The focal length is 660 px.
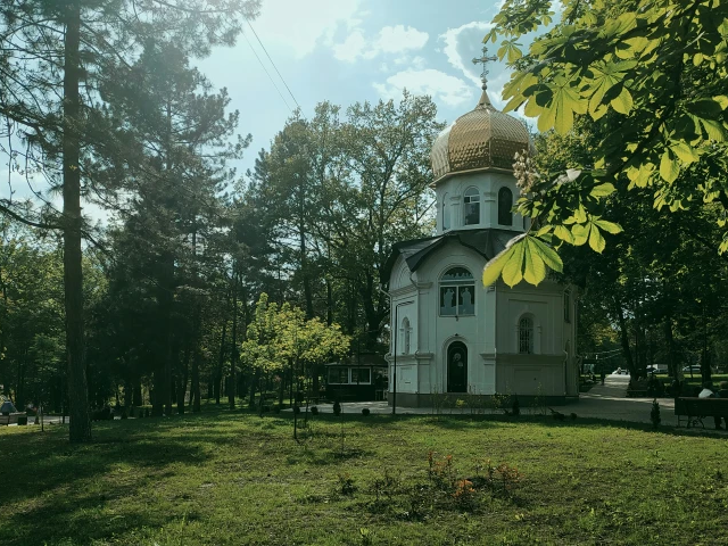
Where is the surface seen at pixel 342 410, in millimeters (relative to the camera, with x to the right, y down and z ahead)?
(-938, 6254, 30054)

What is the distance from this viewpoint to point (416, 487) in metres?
9.22

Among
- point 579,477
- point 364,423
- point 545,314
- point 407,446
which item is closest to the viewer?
point 579,477

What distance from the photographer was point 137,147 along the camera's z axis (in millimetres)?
13176

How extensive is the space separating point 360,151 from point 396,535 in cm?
3846

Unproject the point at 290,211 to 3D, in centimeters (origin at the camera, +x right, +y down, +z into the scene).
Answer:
(-491, -418, 4467)

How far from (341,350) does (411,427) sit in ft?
37.7

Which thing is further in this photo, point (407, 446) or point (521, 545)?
point (407, 446)

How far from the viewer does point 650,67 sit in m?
3.55

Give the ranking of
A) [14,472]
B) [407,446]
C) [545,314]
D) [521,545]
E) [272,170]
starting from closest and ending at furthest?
[521,545], [14,472], [407,446], [545,314], [272,170]

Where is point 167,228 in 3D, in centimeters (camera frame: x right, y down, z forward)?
(-706, -162, 2419)

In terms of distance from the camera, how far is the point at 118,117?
1293 centimetres

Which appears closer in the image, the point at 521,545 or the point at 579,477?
the point at 521,545

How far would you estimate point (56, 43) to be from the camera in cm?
1169

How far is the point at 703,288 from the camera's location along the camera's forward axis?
25820 millimetres

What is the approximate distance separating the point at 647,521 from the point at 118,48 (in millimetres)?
12402

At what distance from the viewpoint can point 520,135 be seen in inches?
1274

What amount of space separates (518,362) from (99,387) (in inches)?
1186

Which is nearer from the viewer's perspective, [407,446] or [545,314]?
[407,446]

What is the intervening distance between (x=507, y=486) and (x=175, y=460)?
717 cm

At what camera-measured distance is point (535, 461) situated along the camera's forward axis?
465 inches

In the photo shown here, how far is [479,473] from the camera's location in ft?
33.2

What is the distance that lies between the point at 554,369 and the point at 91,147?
24053 millimetres
